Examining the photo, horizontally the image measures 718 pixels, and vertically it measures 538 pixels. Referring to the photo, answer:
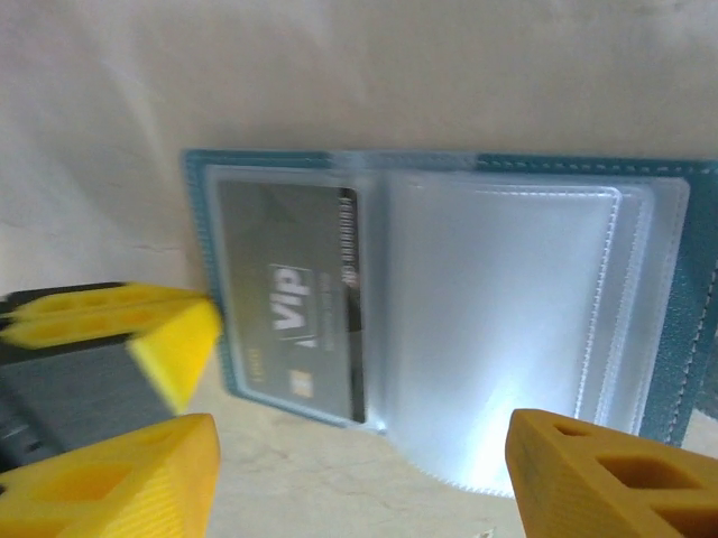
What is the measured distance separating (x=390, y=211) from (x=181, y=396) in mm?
95

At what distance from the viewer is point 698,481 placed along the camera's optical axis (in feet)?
0.20

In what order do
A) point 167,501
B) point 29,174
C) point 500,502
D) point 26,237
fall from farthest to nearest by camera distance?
1. point 26,237
2. point 29,174
3. point 500,502
4. point 167,501

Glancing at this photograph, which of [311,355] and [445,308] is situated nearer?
[445,308]

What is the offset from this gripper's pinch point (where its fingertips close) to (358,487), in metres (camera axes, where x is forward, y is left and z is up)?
(0.091, 0.000, -0.056)

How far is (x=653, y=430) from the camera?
0.374 ft

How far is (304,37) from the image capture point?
0.13 meters

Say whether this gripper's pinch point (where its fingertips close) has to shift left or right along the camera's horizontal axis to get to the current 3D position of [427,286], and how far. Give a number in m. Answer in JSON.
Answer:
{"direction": "right", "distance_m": 0.020}

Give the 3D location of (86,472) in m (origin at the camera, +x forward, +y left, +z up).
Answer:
(0.072, 0.044, -0.033)

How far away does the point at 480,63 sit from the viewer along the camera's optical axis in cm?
11.2

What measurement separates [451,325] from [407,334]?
0.048 ft

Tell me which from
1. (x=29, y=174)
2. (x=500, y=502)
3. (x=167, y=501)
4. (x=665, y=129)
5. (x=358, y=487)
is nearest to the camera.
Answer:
(x=167, y=501)

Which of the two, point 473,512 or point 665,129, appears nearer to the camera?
point 665,129

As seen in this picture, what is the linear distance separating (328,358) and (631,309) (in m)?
0.09

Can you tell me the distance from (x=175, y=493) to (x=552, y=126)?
0.11m

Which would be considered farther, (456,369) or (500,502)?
(500,502)

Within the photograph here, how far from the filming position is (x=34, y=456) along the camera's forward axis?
0.13m

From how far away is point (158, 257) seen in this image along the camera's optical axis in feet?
0.64

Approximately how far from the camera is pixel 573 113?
0.11 m

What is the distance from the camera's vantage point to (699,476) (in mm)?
63

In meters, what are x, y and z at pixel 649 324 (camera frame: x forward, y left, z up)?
(0.108, -0.073, -0.013)

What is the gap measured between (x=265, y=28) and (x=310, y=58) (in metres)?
0.02

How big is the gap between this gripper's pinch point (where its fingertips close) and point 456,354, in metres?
0.05

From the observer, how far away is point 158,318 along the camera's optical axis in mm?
149

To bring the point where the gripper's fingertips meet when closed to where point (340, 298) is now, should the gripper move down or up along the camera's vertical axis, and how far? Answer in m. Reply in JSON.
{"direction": "up", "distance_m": 0.026}

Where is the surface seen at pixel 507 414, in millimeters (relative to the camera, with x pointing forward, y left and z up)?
(128, -45, -42)

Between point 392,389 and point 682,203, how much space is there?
9.6 centimetres
